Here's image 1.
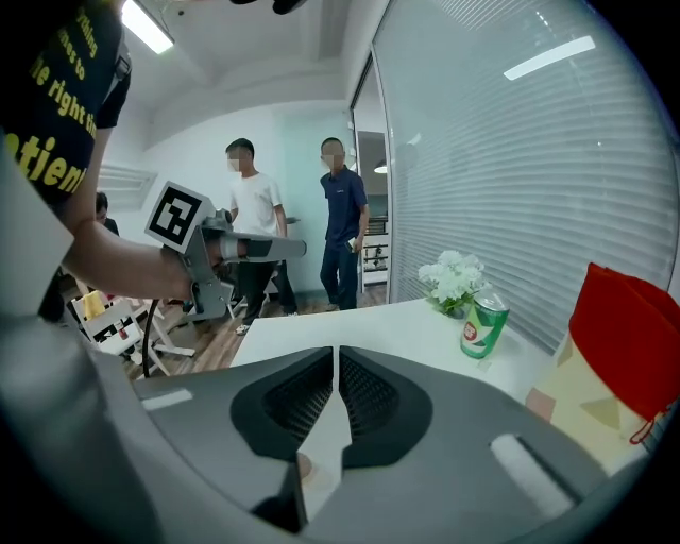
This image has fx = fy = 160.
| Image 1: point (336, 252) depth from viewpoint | 1.35 metres. |
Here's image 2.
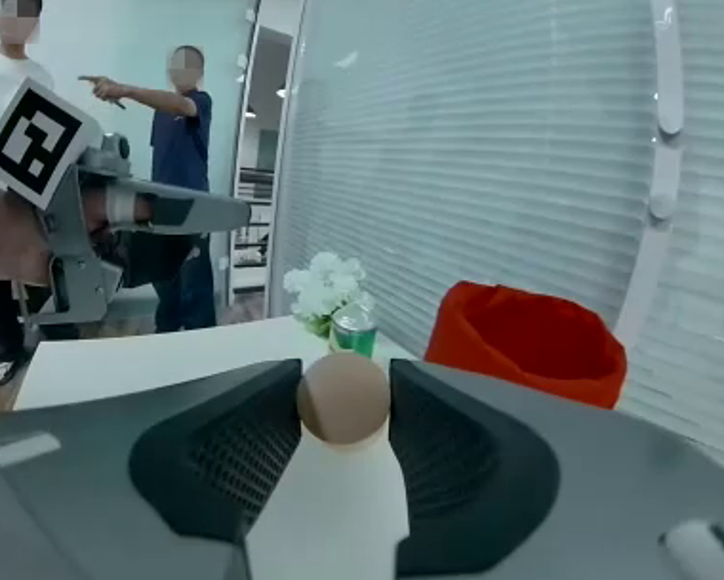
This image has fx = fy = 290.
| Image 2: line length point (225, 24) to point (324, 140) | 1.50 metres. |
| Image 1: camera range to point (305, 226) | 1.78 metres. |
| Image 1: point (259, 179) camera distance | 1.16 metres. |
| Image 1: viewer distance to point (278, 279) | 1.54 metres. |
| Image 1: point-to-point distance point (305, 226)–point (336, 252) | 0.65 metres. |
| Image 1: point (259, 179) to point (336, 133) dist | 1.05 metres. |
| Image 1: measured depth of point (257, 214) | 1.21 metres. |
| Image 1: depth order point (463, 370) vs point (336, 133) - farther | Point (336, 133). |
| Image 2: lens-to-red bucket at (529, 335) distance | 0.32 metres. |
